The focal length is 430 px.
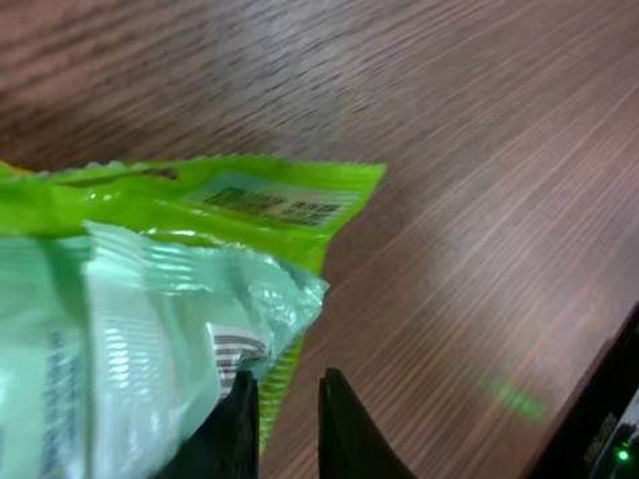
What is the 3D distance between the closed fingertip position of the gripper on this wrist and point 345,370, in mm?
55

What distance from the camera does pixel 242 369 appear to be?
0.277 ft

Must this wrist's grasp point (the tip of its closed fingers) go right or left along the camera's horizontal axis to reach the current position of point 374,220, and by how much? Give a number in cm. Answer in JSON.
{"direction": "right", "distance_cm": 2.5}

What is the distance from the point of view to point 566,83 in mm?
198

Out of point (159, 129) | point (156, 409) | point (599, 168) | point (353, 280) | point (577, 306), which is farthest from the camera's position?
point (577, 306)

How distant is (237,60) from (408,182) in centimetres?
7.1

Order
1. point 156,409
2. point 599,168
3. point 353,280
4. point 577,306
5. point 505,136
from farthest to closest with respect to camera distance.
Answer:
point 577,306 > point 599,168 > point 505,136 > point 353,280 > point 156,409

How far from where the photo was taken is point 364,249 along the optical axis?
5.39 inches

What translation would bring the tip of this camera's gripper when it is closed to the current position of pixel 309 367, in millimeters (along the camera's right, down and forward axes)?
(4, 6, 40)

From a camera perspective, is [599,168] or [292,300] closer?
[292,300]

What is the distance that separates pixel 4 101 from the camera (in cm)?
6.9

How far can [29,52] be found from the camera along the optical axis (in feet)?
0.23

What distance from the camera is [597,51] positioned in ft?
0.69

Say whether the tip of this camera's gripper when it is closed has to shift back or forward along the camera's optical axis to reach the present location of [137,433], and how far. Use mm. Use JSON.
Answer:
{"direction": "back", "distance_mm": 34}

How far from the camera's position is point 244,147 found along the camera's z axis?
10.1 cm

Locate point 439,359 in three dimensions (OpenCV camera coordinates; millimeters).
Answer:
(51, 51, 187)

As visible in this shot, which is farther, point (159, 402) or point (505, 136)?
point (505, 136)

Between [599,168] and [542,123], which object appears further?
[599,168]

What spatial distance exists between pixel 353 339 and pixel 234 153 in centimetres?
7.7

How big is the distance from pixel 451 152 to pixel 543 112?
66 millimetres

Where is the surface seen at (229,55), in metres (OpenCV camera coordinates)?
(-0.020, -0.040, 0.093)

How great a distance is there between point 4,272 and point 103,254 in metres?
0.01

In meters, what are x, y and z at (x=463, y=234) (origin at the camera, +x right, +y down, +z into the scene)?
(0.056, -0.002, 0.173)

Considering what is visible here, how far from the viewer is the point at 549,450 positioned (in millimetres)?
325

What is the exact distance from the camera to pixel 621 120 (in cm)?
25.2

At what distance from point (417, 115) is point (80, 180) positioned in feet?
0.33

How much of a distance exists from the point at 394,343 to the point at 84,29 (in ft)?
0.44
